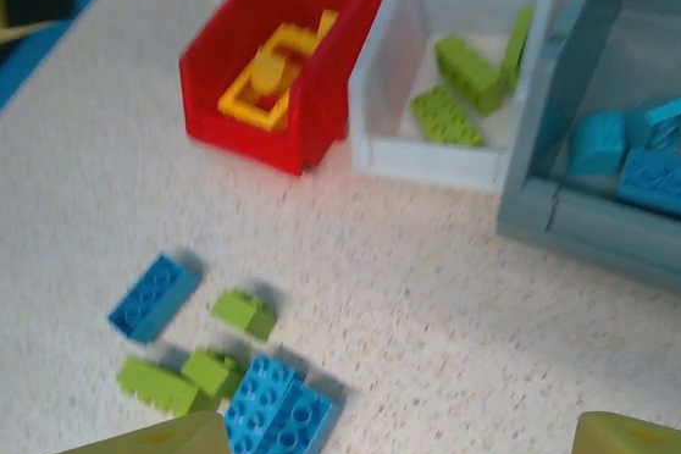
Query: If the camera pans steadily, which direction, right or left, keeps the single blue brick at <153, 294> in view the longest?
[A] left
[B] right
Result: [A]
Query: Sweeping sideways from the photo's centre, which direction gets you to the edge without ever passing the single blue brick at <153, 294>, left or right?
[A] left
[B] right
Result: [B]
